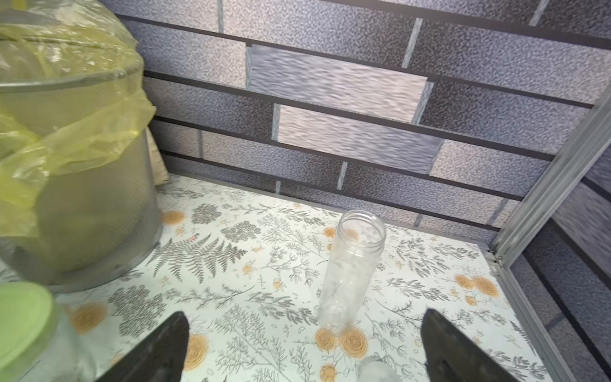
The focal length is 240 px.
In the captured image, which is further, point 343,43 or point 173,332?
point 343,43

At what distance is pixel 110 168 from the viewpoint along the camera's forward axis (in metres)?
0.281

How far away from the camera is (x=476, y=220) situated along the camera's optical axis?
0.571 metres

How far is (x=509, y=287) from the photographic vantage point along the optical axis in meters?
0.492

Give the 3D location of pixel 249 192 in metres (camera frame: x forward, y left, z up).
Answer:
(0.572, 0.136, -0.004)

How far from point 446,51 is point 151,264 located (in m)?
0.607

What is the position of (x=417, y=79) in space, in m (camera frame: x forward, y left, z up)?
(0.449, -0.211, 0.196)

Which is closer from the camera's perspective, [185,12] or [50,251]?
[50,251]

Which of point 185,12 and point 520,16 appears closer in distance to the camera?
point 520,16

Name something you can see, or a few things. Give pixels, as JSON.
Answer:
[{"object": "tall jar", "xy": [348, 271]}]

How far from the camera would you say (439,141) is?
499mm

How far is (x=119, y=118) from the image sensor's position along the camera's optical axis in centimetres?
25.8

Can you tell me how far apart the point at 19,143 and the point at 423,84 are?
553 millimetres

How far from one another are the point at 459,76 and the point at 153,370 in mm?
548

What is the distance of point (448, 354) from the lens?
0.082 metres

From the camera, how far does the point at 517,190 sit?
20.50 inches

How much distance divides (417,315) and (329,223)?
0.737ft

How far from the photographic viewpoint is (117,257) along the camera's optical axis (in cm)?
35.3
